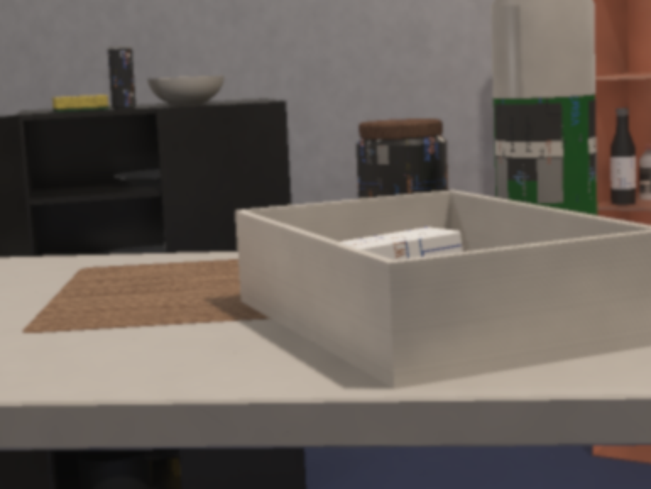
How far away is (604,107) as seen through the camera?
2.81 meters

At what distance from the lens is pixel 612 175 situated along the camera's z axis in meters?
2.75

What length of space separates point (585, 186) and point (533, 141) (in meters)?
0.06

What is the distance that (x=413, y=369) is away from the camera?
68.3 cm

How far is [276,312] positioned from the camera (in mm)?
872

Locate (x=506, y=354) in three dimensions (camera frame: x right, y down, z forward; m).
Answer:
(0.111, 0.067, 0.705)

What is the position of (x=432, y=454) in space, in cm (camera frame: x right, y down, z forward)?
(27.0, 53.0, 292.9)

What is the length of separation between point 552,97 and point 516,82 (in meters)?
0.03

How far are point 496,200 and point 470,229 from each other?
5.3cm

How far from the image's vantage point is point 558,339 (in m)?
0.72

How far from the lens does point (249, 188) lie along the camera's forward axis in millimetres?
2561

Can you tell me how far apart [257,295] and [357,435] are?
0.26m

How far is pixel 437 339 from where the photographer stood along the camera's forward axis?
0.69m

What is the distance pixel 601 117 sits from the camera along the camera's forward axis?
2793 mm

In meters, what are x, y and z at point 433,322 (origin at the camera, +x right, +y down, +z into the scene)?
(0.064, 0.046, 0.684)

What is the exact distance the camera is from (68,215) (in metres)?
2.78
